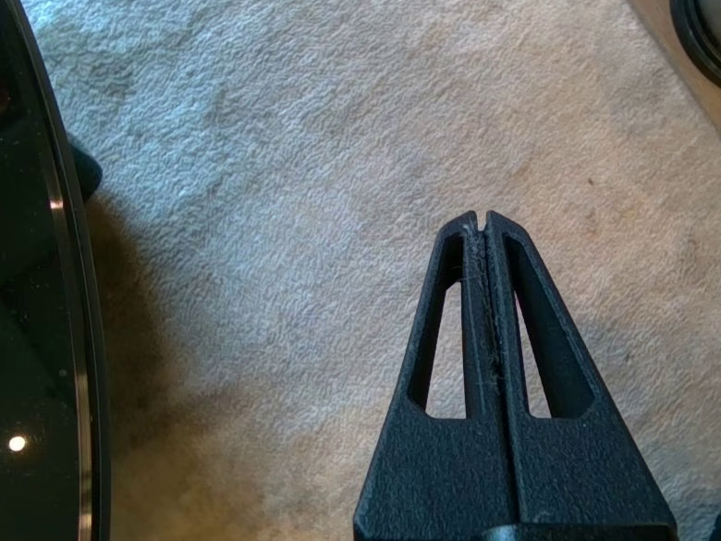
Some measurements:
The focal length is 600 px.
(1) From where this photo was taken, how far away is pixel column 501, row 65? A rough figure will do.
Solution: Somewhere near 64 cm.
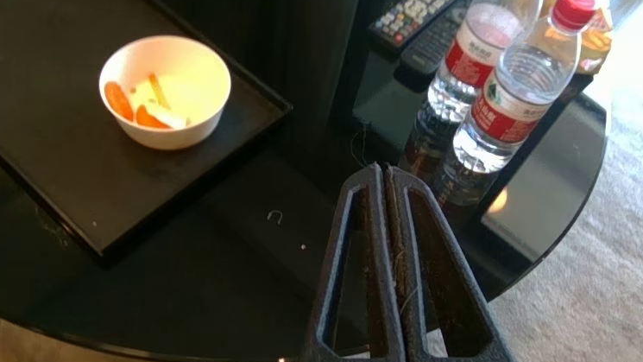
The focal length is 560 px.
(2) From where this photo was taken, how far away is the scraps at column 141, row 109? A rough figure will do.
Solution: Somewhere near 57 cm.
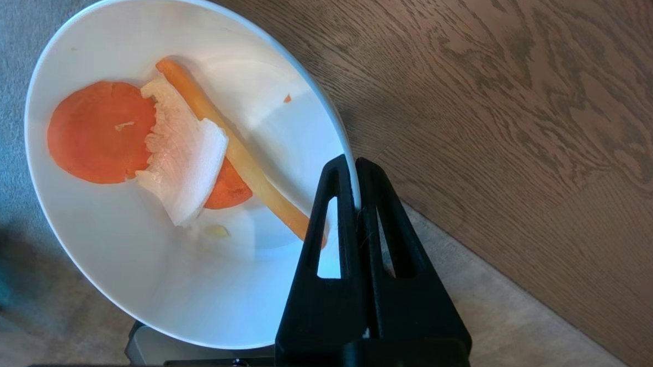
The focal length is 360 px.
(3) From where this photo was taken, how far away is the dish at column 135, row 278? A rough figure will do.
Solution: Somewhere near 15 cm.
